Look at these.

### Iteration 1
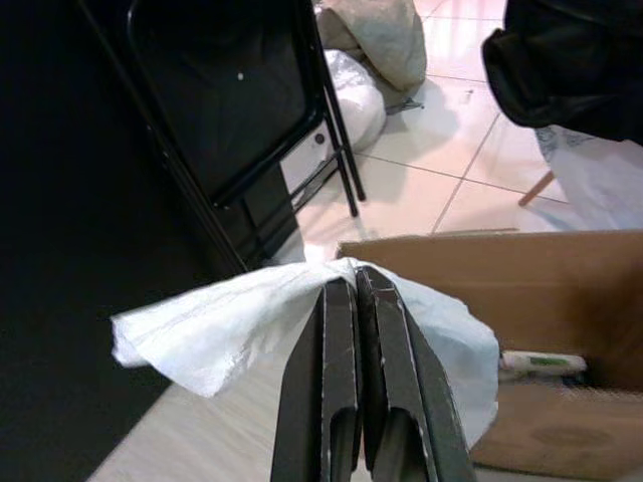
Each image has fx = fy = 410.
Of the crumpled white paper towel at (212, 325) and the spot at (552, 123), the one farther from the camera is the spot at (552, 123).
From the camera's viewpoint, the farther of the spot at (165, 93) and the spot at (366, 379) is the spot at (165, 93).

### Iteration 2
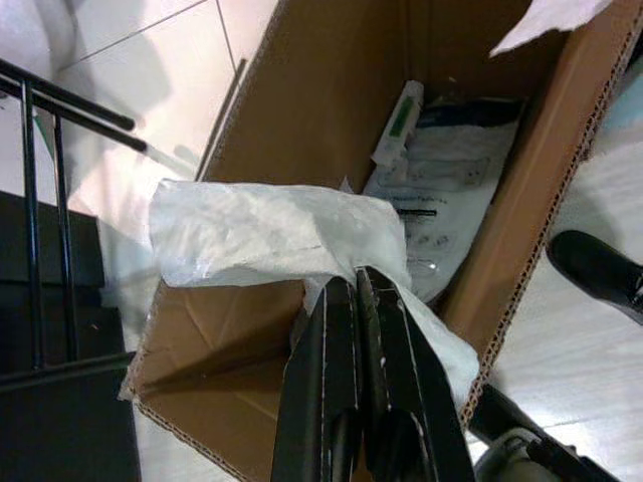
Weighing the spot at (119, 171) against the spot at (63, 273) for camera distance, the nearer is the spot at (63, 273).
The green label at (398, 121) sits 0.550 metres from the camera.
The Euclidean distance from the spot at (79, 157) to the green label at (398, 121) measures 0.670 metres.
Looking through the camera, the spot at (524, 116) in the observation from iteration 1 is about 0.719 metres away.
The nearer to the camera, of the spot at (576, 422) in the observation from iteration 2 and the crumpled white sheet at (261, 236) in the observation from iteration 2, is the crumpled white sheet at (261, 236) in the observation from iteration 2.
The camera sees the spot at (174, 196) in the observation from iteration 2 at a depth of 0.118 metres.
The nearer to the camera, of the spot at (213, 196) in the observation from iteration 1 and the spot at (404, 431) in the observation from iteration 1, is the spot at (404, 431) in the observation from iteration 1.
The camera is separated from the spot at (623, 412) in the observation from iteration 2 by 0.537 metres.
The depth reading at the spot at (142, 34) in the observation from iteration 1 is 0.545 metres.
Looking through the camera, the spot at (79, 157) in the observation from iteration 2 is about 0.845 metres away.
